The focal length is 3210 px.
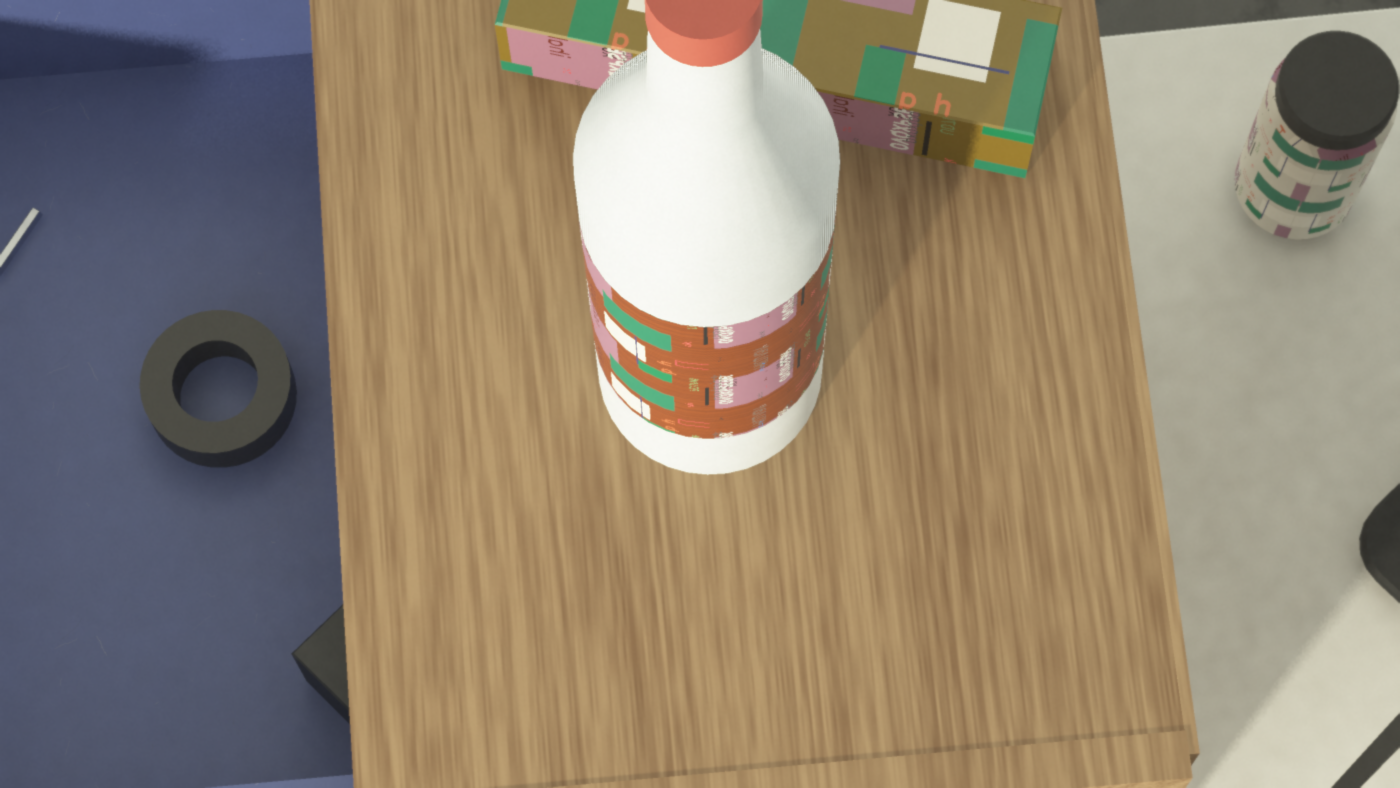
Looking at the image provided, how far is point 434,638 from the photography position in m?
1.063

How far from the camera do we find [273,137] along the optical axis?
124.5cm

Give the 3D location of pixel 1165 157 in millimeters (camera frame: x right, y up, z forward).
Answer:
(238, 121, 1644)

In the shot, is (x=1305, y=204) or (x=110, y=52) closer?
(x=110, y=52)

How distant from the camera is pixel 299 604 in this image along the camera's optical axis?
3.893ft

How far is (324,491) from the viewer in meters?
1.200

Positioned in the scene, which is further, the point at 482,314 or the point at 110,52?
the point at 110,52

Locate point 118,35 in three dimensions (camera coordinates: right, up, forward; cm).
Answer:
(-22.2, 13.7, 122.5)

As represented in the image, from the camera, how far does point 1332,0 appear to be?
8.656 feet

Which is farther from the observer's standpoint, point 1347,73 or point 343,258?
point 1347,73

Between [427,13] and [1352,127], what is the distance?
0.550 meters

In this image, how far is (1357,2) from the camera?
8.653ft

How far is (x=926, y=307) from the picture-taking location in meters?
1.097

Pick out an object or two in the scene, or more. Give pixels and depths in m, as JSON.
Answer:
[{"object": "box", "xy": [854, 58], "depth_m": 1.084}, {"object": "bottle", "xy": [707, 238], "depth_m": 0.889}]

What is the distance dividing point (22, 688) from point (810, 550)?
31.0 centimetres

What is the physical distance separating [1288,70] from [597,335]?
603mm

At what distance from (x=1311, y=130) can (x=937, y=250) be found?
1.510ft

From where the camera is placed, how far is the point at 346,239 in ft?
3.631
